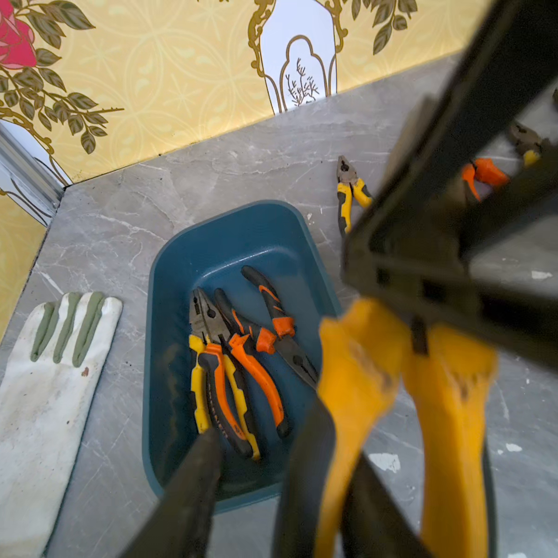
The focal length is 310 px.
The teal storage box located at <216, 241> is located 0.274 metres from the end effector's fingertips.
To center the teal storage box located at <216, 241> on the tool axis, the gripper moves 0.060 metres to the left and 0.043 metres down.
